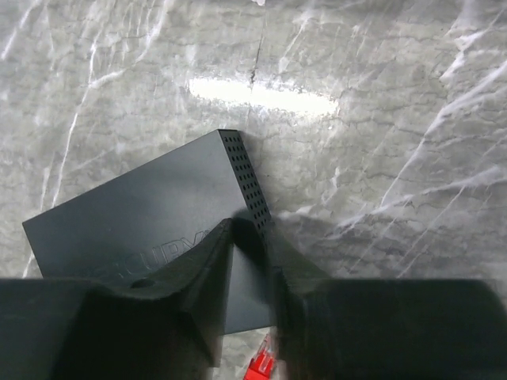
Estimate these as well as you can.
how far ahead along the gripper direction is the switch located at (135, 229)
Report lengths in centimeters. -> 0.8 centimeters
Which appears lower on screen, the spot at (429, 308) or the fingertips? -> The spot at (429, 308)
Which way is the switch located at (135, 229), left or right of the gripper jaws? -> Left
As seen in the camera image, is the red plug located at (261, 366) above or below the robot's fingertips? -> Below
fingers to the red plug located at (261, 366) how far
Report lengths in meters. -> 0.089 meters
